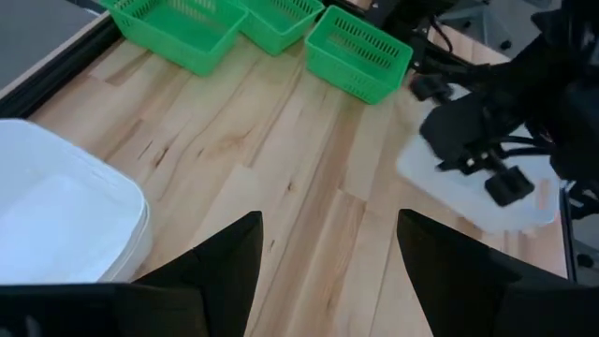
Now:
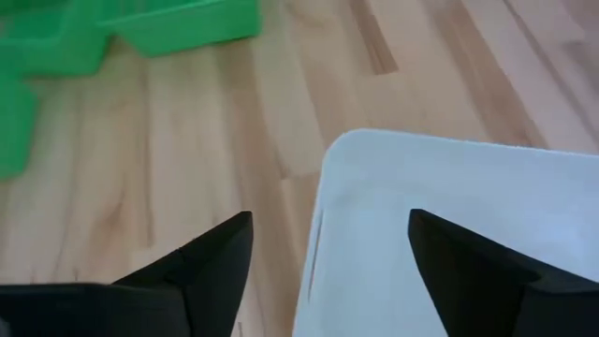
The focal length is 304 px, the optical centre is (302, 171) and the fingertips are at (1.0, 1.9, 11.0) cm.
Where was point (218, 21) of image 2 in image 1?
[361, 85]
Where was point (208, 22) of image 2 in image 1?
[355, 82]
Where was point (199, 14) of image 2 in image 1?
[355, 76]
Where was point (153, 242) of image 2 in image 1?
[251, 166]
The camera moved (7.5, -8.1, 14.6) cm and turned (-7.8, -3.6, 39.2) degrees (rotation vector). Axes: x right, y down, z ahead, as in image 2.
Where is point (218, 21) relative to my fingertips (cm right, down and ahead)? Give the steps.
Match in image 1: (361, 85)
Lens distortion: small
With the camera's turn undone = (361, 85) rotated by (7.8, 3.6, -39.2) degrees = (297, 14)
Disparity in x = 297 - 218 = 79 px
Pixels from centre = 297 - 302 = -5 px
Depth = (focal length * move right - pixels from centre * move ahead) / disparity = (304 * 7.5 - (-5) * 14.6) / 79 = (2280 - (-73)) / 79 = 2353 / 79 = 29.8 cm
Right of the camera ~ -8.3 cm
Down from the camera ~ -14.8 cm
Offset = (right, down, depth) - fingertips = (-8.3, -14.8, 29.8) - (1.0, 1.9, 11.0) = (-9.3, -16.7, 18.8) cm
Between the fingers? no
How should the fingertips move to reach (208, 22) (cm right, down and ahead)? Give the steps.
Match in image 1: (355, 82)
Lens distortion: small
With the camera's turn undone = (355, 82) rotated by (7.8, 3.6, -39.2) degrees = (290, 16)
Disparity in x = 290 - 208 = 82 px
Pixels from centre = 290 - 302 = -12 px
Depth = (focal length * move right - pixels from centre * move ahead) / disparity = (304 * 7.5 - (-12) * 14.6) / 82 = (2280 - (-175.2)) / 82 = 2455.2 / 82 = 29.9 cm
Right of the camera ~ -9.4 cm
Down from the camera ~ -14.8 cm
Offset = (right, down, depth) - fingertips = (-9.4, -14.8, 29.9) - (1.0, 1.9, 11.0) = (-10.4, -16.7, 18.9) cm
Between the fingers? no
